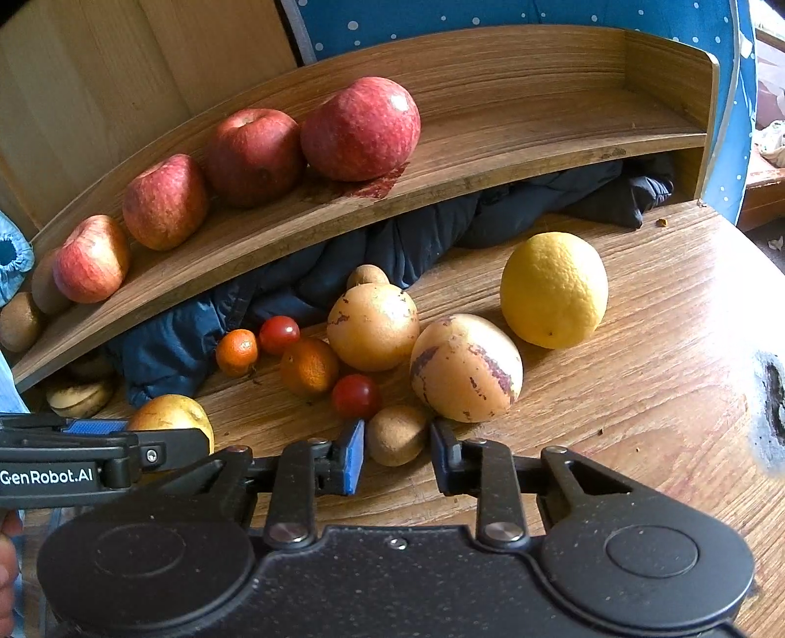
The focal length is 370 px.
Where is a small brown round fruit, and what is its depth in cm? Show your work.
Position in the image: (396, 434)
Endpoints: (399, 404), (399, 465)
Span in the image = 465 - 404 = 61 px
Physical span: about 2.7 cm
Depth = focal length * physical span / span in the image = 370 * 2.7 / 61 = 16.4 cm
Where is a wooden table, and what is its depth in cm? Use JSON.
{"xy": [638, 392], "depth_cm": 15.3}
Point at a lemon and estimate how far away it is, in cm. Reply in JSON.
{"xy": [554, 290], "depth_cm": 15.0}
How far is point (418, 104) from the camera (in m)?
0.23
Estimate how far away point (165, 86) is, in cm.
18.3
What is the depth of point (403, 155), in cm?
18.7
